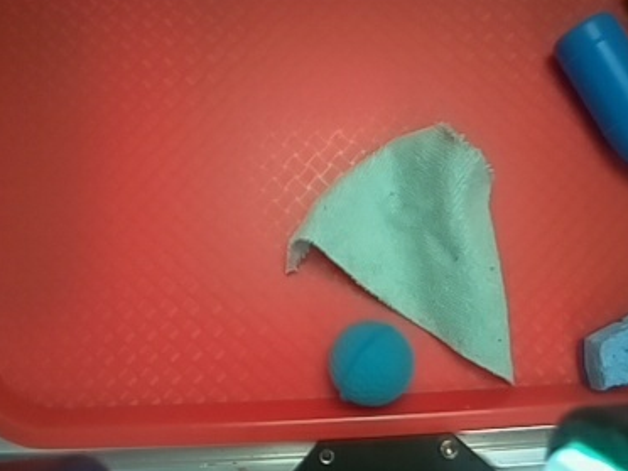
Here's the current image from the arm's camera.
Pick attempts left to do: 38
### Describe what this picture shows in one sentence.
A piece of pale green cloth lies on a red tray with a blue ball below it and other blue objects at the right edge.

### What depth does the camera see pixel (144, 387) at? I need it in centimeters.
27.6 cm

### Is pixel (66, 355) at less than 10 cm from the camera?
no

### How far does pixel (351, 171) lie from the point of view of this shot? I need it in centimeters.
28.1 cm

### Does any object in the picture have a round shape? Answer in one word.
Yes

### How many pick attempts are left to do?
38 pick attempts

### ok so pixel (85, 427) and pixel (152, 5), which one is further away from the camera in this shot
pixel (152, 5)

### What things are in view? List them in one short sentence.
There is a red tray, a pale green cloth, a blue ball, a blue cylindrical object and a light blue block.

